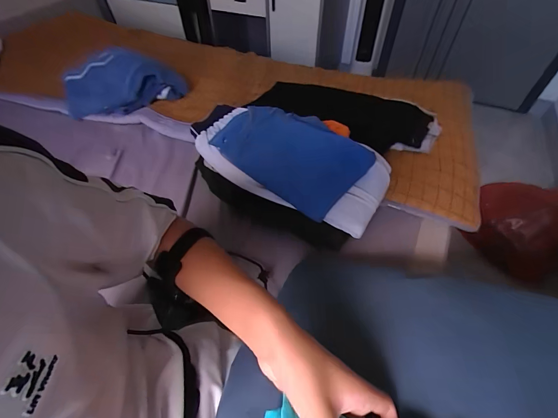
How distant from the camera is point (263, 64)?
1.12 m

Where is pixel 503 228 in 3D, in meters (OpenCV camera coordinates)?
(0.841, 0.071, 1.073)

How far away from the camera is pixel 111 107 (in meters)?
0.91

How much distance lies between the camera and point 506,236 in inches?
42.44

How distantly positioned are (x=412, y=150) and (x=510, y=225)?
638 millimetres

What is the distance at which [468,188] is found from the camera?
65.4 centimetres

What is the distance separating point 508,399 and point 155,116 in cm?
96.8

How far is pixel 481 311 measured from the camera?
0.40 meters

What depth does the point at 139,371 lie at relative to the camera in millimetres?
341

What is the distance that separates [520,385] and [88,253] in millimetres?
516

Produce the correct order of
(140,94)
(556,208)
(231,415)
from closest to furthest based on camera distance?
1. (231,415)
2. (140,94)
3. (556,208)

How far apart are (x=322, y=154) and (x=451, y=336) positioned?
372mm

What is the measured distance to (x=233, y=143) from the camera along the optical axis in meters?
0.59

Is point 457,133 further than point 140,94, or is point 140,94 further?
point 140,94

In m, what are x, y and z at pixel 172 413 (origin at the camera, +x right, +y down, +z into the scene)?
(-0.121, 0.234, 0.327)

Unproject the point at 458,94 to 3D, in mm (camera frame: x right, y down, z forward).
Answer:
(537, -343, 854)

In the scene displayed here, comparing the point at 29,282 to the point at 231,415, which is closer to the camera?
the point at 29,282

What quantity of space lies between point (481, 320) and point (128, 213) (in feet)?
1.54

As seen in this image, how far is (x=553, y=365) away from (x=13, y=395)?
53.0cm

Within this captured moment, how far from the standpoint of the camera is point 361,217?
1.759 ft

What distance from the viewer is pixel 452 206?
666 millimetres

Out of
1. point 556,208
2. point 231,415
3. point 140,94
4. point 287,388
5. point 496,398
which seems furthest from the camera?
point 556,208

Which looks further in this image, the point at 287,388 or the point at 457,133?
the point at 457,133
